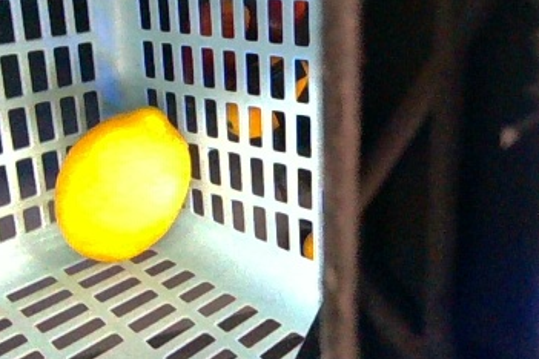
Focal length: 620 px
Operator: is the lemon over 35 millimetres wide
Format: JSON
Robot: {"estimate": true}
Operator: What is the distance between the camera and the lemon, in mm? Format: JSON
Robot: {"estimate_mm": 302}
